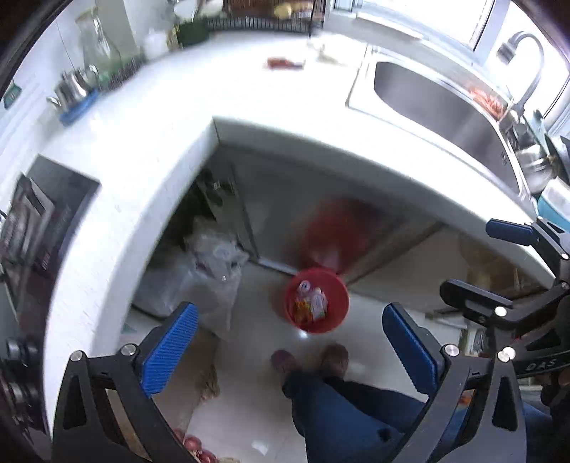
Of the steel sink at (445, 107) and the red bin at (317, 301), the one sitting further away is the red bin.
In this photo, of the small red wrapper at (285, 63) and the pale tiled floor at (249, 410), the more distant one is the pale tiled floor.
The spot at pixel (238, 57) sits 302 mm from the camera.
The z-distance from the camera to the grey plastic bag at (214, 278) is 725 mm.
